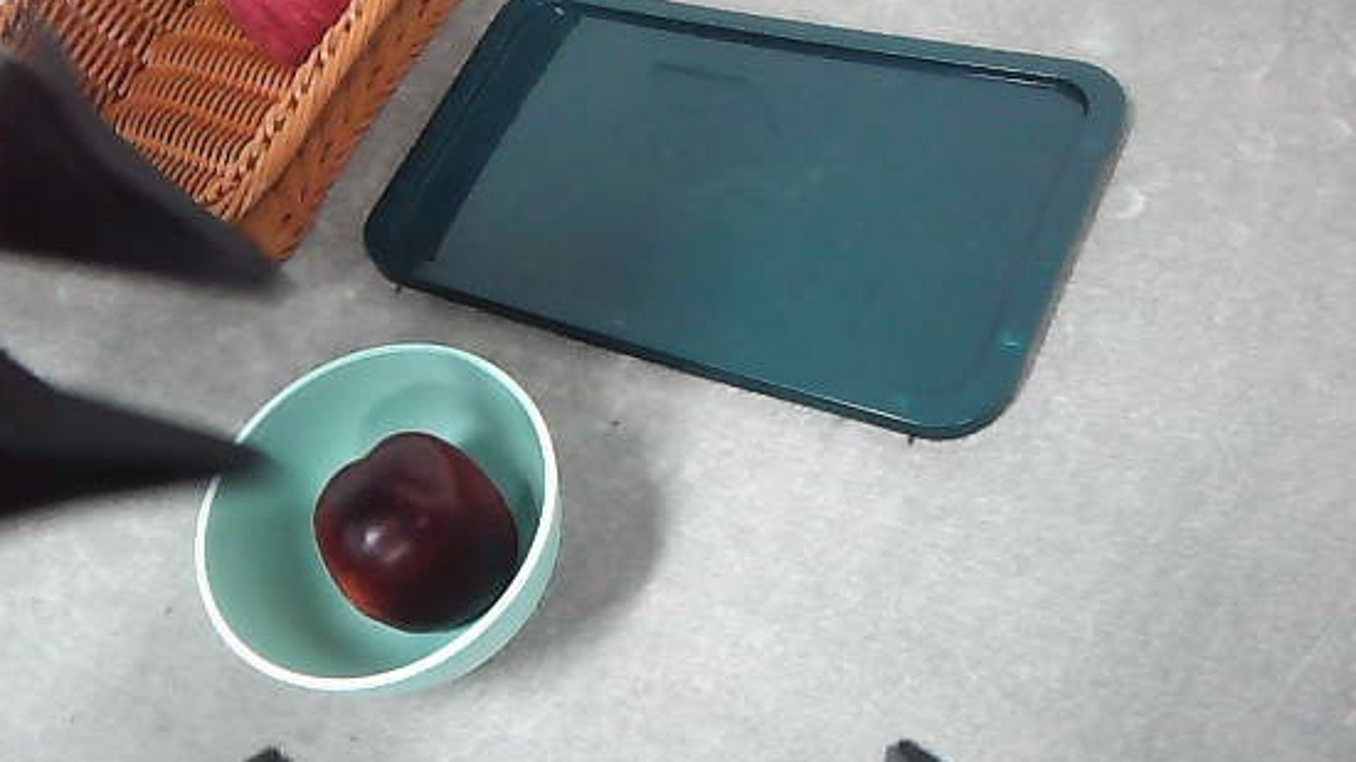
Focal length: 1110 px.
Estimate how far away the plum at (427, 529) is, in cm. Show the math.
True span ≈ 6.0 cm
Edges: (340, 592), (495, 481)
Apparent span = √((495 - 340)² + (592 - 481)²) = 191 px
Depth = focal length × true span / apparent span = 1110 × 6.0 / 191 = 34.9 cm
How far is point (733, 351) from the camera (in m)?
0.40
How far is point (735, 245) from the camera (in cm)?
41.9
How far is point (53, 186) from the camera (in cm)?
27.6
